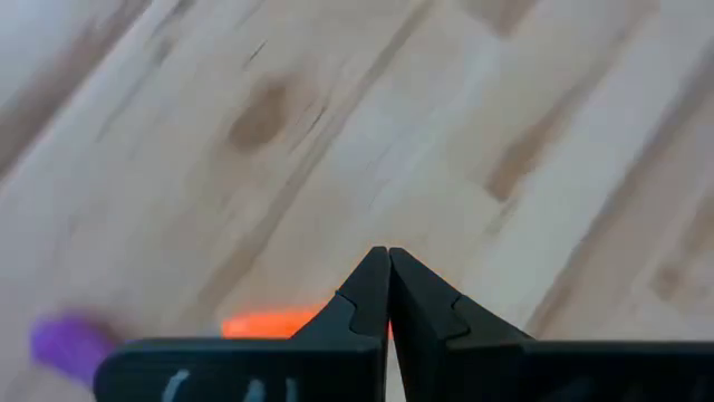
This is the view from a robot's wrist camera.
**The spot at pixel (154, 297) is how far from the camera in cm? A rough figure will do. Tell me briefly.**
It's roughly 15 centimetres from the lens.

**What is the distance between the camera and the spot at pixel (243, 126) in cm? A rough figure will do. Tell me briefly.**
Somewhere near 15 centimetres.

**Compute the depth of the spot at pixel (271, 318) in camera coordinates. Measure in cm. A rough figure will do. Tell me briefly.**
15 centimetres.

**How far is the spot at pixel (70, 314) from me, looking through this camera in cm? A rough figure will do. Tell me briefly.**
I'd estimate 14 centimetres.

